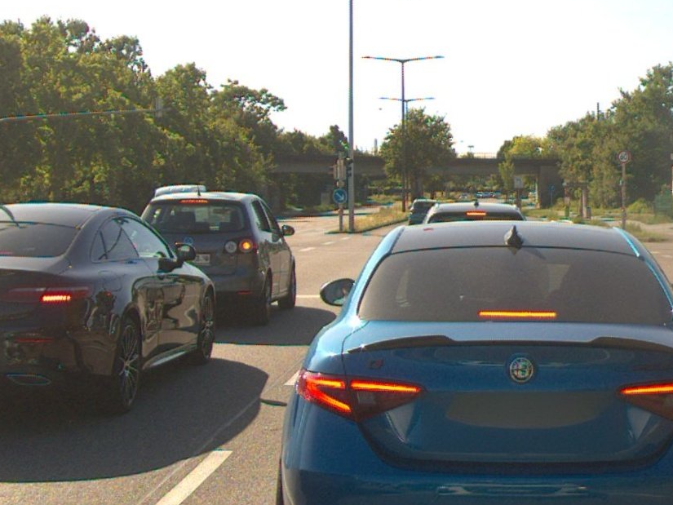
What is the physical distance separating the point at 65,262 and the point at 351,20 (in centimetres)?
5322

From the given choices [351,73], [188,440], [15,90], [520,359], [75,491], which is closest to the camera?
[520,359]

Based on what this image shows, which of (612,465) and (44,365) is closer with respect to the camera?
(612,465)

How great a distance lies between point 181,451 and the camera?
27.1ft

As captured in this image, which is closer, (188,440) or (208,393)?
(188,440)

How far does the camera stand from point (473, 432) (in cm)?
461

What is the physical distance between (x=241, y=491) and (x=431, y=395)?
8.29ft

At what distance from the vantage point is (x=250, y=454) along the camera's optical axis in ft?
26.7

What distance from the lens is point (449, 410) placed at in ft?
15.1

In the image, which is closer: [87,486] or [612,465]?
[612,465]

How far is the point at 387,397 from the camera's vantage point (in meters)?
4.65

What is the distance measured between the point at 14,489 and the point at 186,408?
287 cm

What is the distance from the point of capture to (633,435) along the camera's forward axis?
450 cm

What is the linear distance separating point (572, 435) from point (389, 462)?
2.08 ft

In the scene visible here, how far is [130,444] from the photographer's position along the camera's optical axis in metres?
8.49

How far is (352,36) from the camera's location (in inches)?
2427

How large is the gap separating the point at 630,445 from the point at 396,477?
2.76 feet

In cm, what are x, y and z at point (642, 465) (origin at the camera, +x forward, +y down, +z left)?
(450, 71, -106)

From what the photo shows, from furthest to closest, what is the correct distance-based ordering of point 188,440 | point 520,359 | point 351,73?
1. point 351,73
2. point 188,440
3. point 520,359

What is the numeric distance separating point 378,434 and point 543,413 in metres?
0.59

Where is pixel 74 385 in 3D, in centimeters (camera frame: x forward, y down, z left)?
(896, 82, 169)

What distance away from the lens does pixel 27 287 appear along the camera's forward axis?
8.80 m

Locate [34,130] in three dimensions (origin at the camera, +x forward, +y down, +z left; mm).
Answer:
(73263, -6290, 15994)
